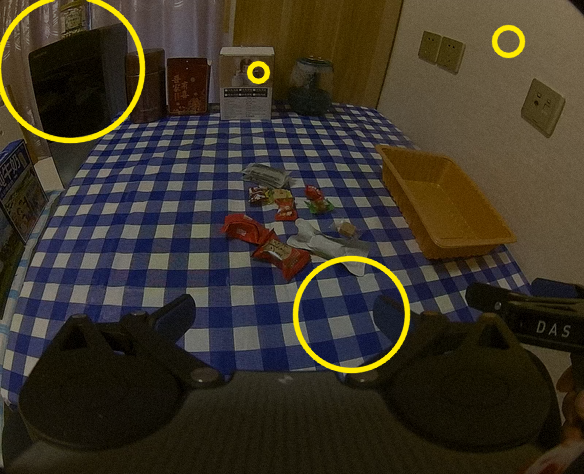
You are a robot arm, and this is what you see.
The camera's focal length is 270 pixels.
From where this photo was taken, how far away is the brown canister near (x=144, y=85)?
approximately 56.5cm
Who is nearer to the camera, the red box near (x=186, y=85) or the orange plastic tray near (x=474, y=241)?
the orange plastic tray
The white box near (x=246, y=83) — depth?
approximately 61.2cm
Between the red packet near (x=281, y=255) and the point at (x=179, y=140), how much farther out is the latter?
approximately 23.5cm
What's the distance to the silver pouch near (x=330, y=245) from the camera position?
approximately 37.0cm
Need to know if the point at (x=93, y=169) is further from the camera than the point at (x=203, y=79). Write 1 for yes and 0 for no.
0
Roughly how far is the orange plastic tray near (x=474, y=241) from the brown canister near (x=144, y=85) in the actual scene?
approximately 79.4cm
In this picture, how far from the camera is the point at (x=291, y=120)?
approximately 70.6cm
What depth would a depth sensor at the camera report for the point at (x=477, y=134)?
approximately 48.6cm
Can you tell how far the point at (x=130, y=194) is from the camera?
approximately 42.8cm
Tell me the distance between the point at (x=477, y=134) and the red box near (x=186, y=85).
approximately 73.5cm
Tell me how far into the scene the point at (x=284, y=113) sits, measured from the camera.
approximately 73.1cm
